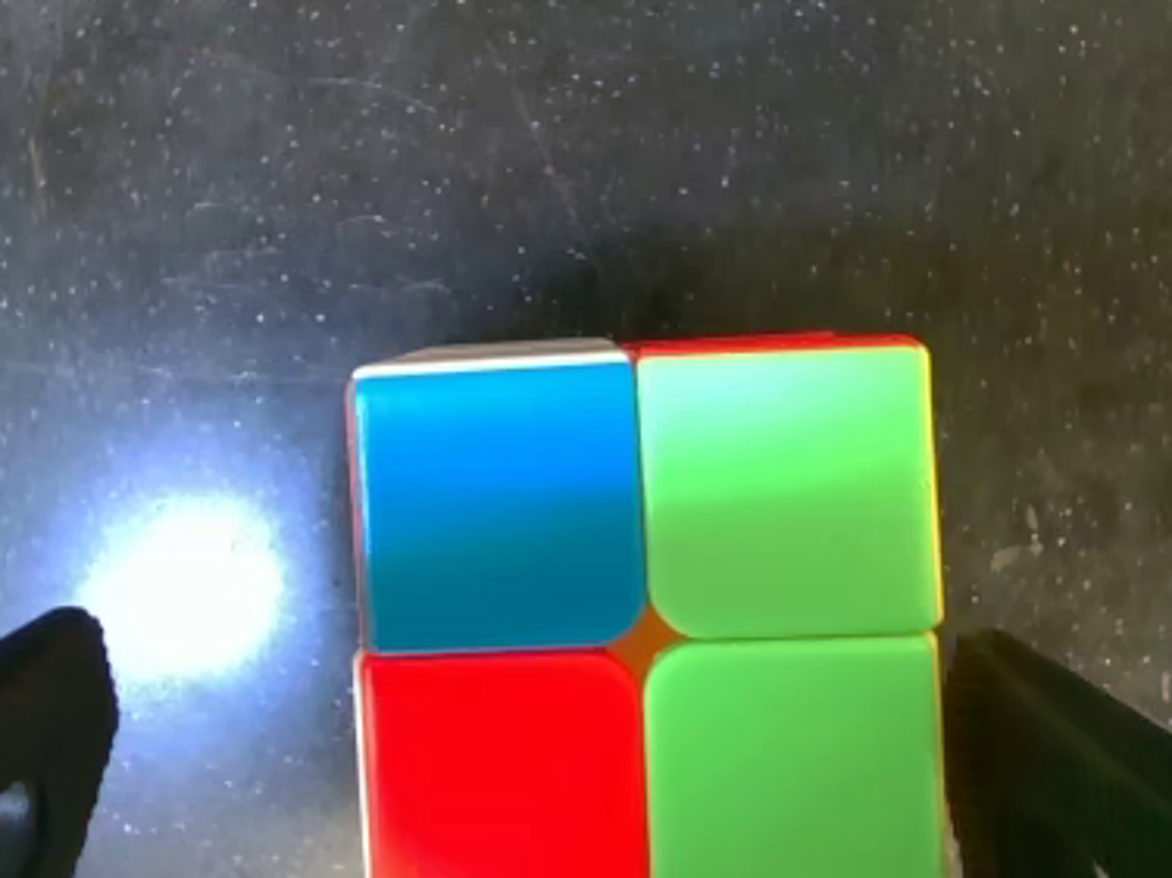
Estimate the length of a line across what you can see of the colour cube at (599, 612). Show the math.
Physical size ≈ 4.8 cm
Edges: (364, 618), (939, 604)
Size in pixels = √((939 − 364)² + (618 − 604)²) = 575 px
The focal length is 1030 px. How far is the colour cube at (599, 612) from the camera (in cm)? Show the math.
Depth = focal length × physical size / size in pixels = 1030 × 4.8 / 575 = 8.6 cm
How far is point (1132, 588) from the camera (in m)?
0.13
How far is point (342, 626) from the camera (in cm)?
13.8
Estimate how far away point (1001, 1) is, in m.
0.13
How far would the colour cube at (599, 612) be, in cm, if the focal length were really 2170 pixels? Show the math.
Depth = focal length × physical size / size in pixels = 2170 × 4.8 / 575 = 18.1 cm
